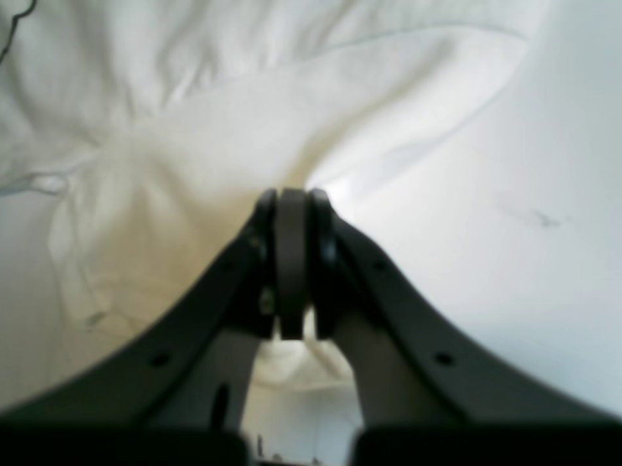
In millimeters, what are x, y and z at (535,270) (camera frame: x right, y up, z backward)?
(68, -11, -108)

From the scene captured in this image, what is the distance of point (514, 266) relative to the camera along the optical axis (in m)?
0.11

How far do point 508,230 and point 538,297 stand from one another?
2.2cm

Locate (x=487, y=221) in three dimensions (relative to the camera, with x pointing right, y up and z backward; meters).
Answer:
(0.056, 0.004, -0.114)

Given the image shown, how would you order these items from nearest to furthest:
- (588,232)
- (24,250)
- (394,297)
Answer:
(394,297), (588,232), (24,250)

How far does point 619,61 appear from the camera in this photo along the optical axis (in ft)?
0.34

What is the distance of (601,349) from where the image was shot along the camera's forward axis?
10.2cm

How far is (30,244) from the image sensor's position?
0.18m

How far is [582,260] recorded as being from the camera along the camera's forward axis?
10.5cm

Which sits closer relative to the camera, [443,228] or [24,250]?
[443,228]

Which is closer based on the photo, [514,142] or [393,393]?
[393,393]

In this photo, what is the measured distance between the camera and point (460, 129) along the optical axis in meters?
0.11

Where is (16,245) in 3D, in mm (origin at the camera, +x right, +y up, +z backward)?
(-156, -7, -184)

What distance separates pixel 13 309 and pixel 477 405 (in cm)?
22.4

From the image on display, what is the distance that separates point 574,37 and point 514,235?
6.4 cm

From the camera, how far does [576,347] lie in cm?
10.4

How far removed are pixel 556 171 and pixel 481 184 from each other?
0.02 meters

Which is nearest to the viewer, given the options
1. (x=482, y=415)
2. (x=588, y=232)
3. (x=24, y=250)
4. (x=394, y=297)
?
(x=482, y=415)

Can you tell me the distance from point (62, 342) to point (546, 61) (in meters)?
0.23

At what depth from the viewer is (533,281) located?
0.356 feet

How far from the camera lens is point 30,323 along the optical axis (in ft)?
0.58

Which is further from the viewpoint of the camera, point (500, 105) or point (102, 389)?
point (500, 105)
